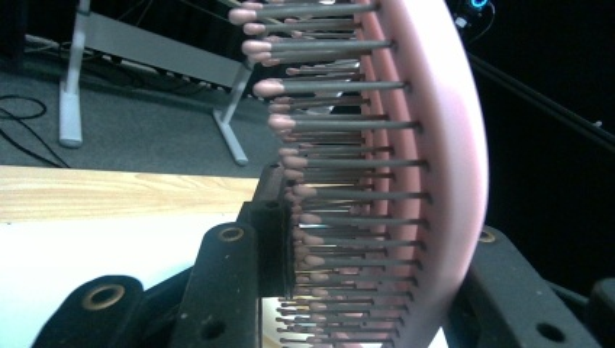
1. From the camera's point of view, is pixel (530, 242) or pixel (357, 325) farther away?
Pixel (530, 242)
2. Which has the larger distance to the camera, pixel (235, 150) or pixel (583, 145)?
Pixel (235, 150)
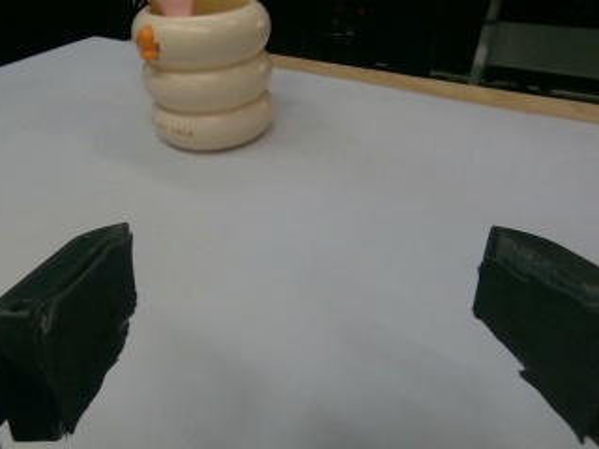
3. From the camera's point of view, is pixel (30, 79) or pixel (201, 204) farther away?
Pixel (30, 79)
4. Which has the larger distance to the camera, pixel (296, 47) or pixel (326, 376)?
Pixel (296, 47)
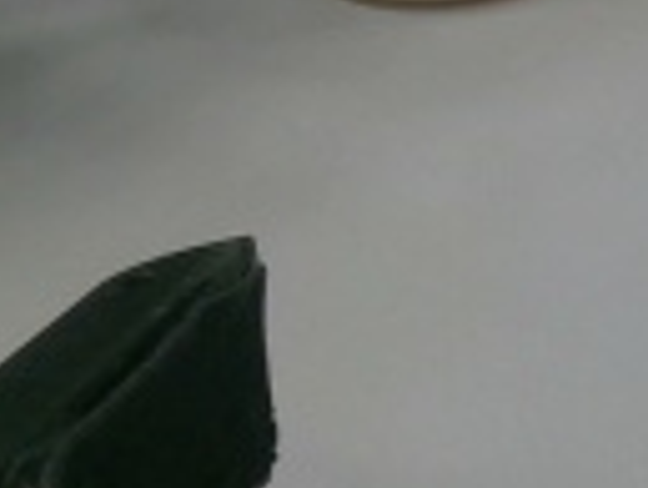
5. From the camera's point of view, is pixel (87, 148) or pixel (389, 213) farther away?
Pixel (87, 148)
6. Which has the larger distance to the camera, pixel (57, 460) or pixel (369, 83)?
Pixel (369, 83)
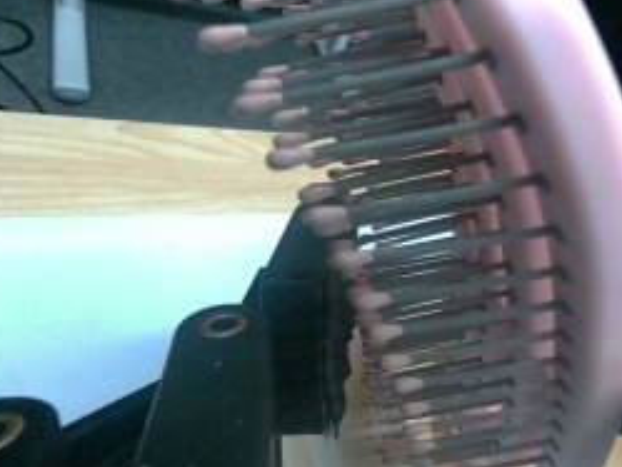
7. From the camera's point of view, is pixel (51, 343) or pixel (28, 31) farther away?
Pixel (28, 31)
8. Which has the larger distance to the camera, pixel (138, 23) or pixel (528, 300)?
Pixel (138, 23)
